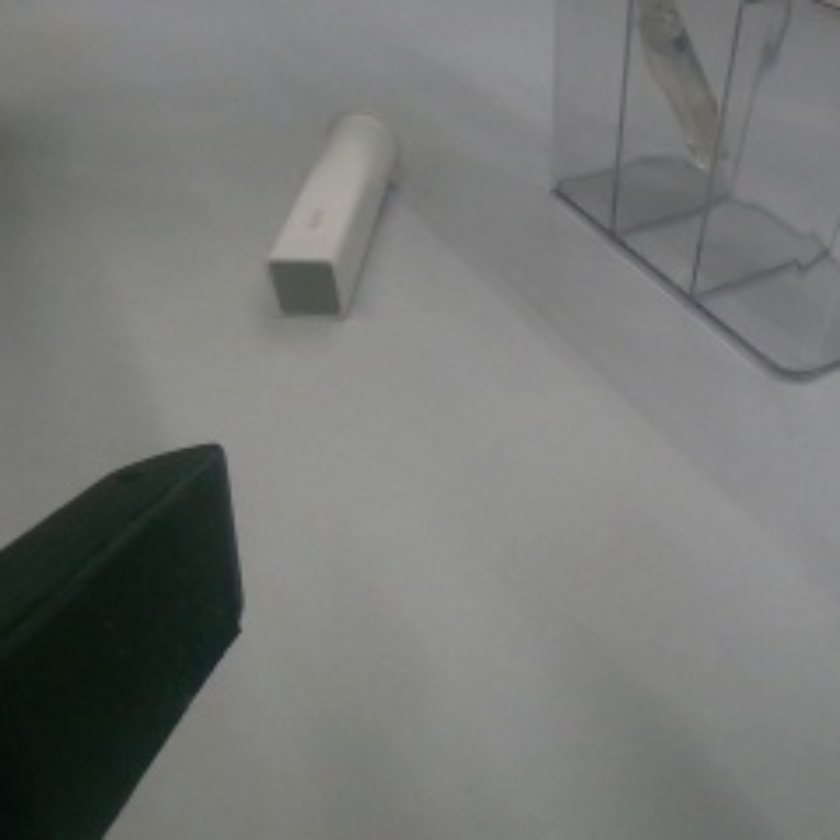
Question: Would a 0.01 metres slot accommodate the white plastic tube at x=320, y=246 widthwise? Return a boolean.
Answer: False

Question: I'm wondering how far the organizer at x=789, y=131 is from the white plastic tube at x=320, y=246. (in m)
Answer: Approx. 0.121 metres.

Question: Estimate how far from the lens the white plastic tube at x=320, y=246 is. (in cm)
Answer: Approx. 20.5 centimetres.

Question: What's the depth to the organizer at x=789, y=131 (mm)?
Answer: Approx. 168 millimetres.

